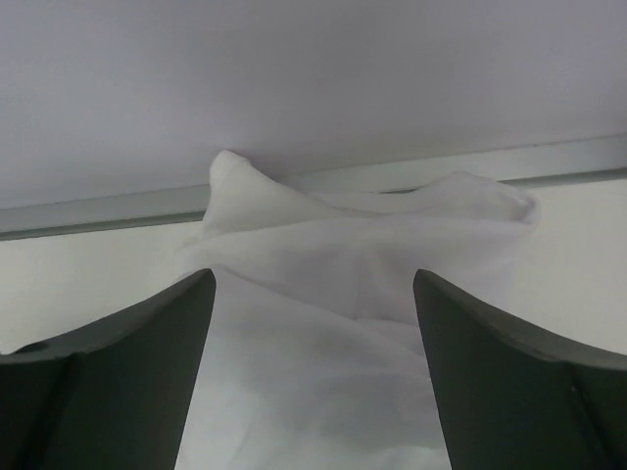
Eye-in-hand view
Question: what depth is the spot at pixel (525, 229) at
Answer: Approximately 9.9 in.

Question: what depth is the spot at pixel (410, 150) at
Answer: Approximately 10.7 in.

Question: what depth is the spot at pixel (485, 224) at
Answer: Approximately 10.0 in.

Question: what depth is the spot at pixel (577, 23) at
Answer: Approximately 6.4 in.

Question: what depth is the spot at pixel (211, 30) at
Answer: Approximately 6.2 in.

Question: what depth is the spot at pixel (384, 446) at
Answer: Approximately 9.0 in.

